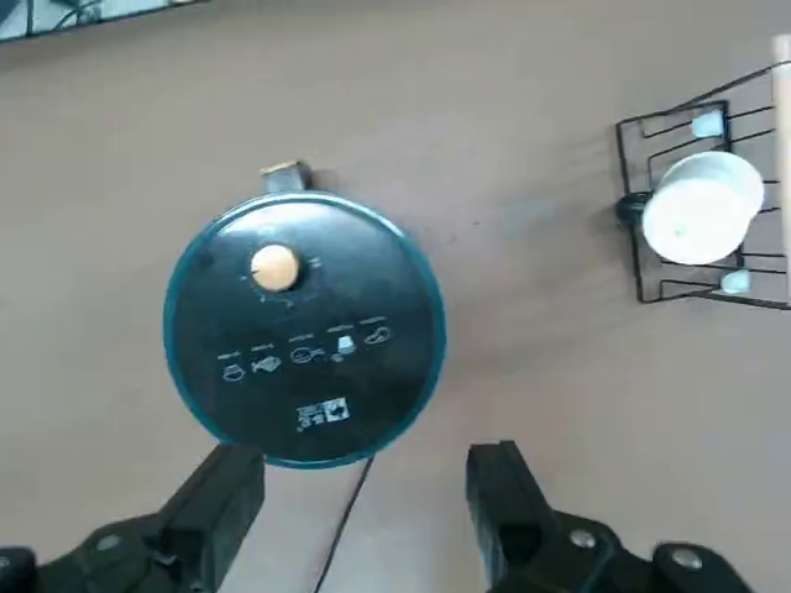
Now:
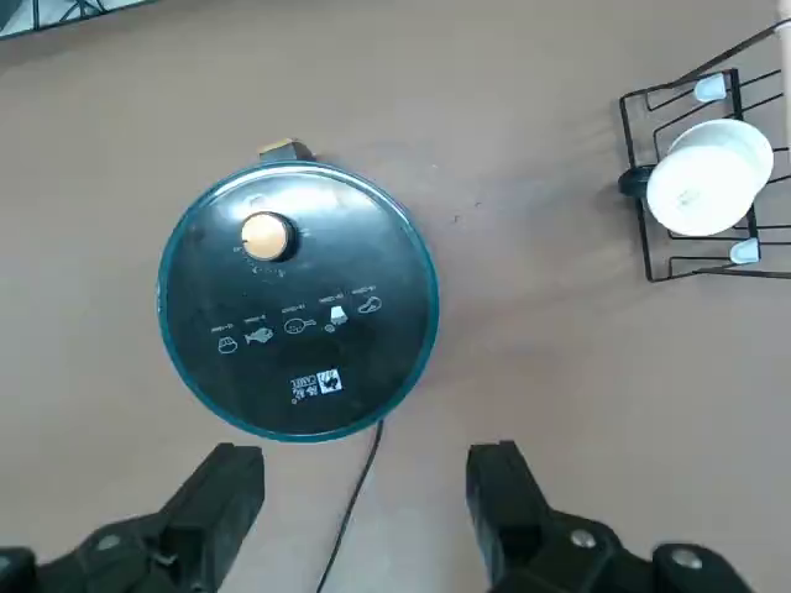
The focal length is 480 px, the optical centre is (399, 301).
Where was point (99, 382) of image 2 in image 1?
[90, 394]
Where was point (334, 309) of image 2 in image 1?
[342, 339]
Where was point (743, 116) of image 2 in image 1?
[732, 147]
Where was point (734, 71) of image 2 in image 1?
[726, 102]
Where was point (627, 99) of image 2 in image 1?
[622, 125]
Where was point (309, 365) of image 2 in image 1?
[316, 393]
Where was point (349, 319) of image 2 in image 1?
[356, 349]
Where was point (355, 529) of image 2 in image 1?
[348, 542]
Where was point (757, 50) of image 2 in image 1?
[751, 85]
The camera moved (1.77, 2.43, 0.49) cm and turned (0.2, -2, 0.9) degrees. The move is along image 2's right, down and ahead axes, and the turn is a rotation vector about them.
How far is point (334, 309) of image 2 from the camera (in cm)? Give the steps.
Same point in image 1: (342, 339)
Lens distortion: small
With the camera's turn undone = (342, 339) rotated by (-0.2, 2, -0.9) degrees = (360, 341)
Disparity in y = 341 - 309 = 32 px
Pixels from centre = 341 - 301 = 40 px
Depth = (focal length * move down - pixels from centre * move ahead) / disparity = (480 * 2.43 - 40 * 0.49) / 32 = (1166.4 - 19.6) / 32 = 1146.8 / 32 = 35.8 cm
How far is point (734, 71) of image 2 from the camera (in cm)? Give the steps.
Same point in image 1: (726, 102)
Lens distortion: small
With the camera's turn undone = (726, 102) rotated by (-0.2, 2, -0.9) degrees = (747, 94)
Disparity in y = 94 - 71 = 23 px
Pixels from centre = 94 - 301 = -207 px
Depth = (focal length * move down - pixels from centre * move ahead) / disparity = (480 * 2.43 - (-207) * 0.49) / 23 = (1166.4 - (-101.43)) / 23 = 1267.83 / 23 = 55.1 cm
